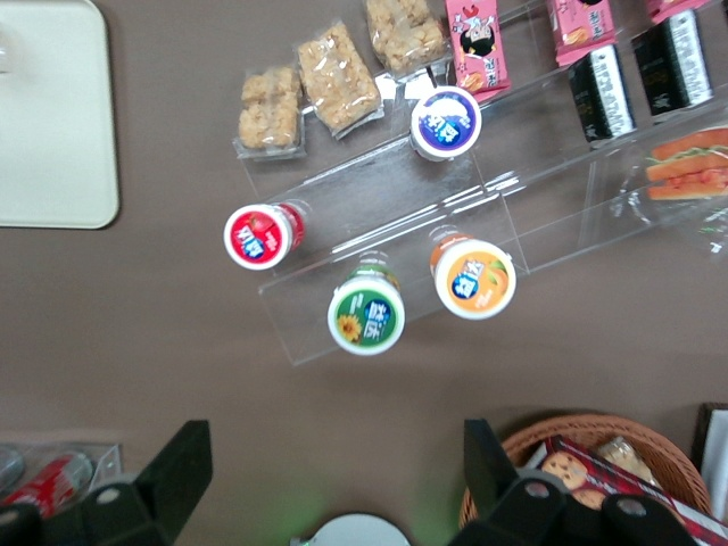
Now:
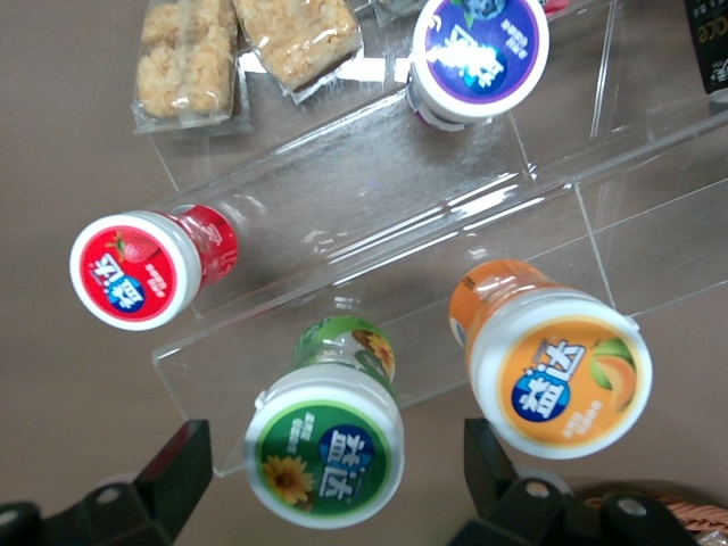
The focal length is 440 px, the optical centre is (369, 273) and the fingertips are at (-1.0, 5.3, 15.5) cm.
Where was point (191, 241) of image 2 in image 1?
[289, 221]
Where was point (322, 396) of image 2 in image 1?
[366, 285]
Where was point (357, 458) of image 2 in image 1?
[382, 316]
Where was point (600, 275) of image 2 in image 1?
[517, 246]
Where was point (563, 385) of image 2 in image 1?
[475, 281]
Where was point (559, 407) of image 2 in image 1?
[473, 292]
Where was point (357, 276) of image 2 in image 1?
[379, 244]
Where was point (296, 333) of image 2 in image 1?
[343, 276]
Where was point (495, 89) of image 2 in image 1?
[454, 143]
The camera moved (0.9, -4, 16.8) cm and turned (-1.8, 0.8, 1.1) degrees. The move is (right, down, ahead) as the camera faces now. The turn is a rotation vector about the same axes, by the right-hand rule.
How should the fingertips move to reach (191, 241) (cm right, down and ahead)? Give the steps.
Same point in image 1: (289, 221)
Lens distortion: small
Without the rotation = (289, 221) rotated by (1.8, -0.8, -1.1) degrees = (281, 208)
Shift in x = 281 - 191 = 90 px
Pixels from centre = 281 - 369 = -88 px
Depth = (focal length * move right - pixels from centre * move ahead) / shift = (440 * 0.9 - (-88) * 16.8) / 90 = (396 - (-1478.4)) / 90 = 1874.4 / 90 = 20.8 cm
Right of the camera = (x - centre x) * depth / focal length = (191 - 369) * 20.8 / 440 = -8.4 cm
Down from the camera = (y - centre y) * depth / focal length = (241 - 273) * 20.8 / 440 = -1.5 cm
Offset = (right, down, depth) - fingertips = (-8.4, -1.5, 20.8) - (-1.0, 5.3, 15.5) = (-7.4, -6.8, 5.3) cm
Between the fingers? no
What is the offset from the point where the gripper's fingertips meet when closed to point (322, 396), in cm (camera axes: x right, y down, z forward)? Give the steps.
Same point in image 1: (366, 285)
Lens distortion: small
Without the rotation = (366, 285) rotated by (1.8, -0.8, -1.1) degrees = (360, 271)
Shift in y = 271 - 396 = -125 px
Pixels from centre = 271 - 273 = -2 px
Depth = (focal length * move down - pixels from centre * move ahead) / shift = (440 * (-4) - (-2) * 16.8) / (-125) = (-1760 - (-33.6)) / (-125) = -1726.4 / (-125) = 13.8 cm
Right of the camera = (x - centre x) * depth / focal length = (322 - 369) * 13.8 / 440 = -1.5 cm
Down from the camera = (y - centre y) * depth / focal length = (396 - 273) * 13.8 / 440 = 3.9 cm
Offset = (right, down, depth) - fingertips = (-1.5, 3.9, 13.8) - (-1.0, 5.3, 15.5) = (-0.5, -1.4, -1.7) cm
Between the fingers? maybe
